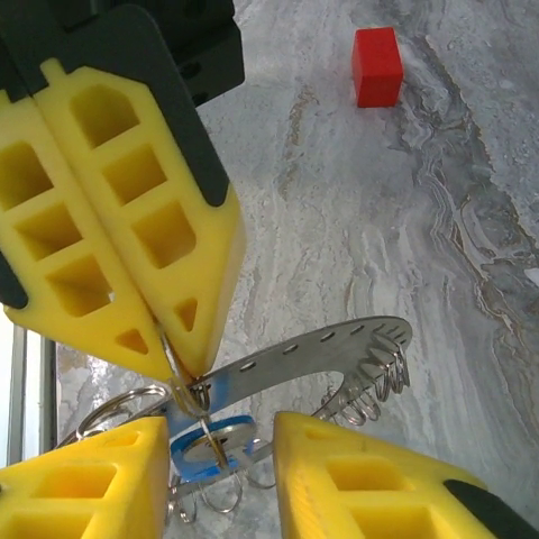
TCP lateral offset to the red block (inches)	right 4.8
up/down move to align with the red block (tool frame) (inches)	up 3.1
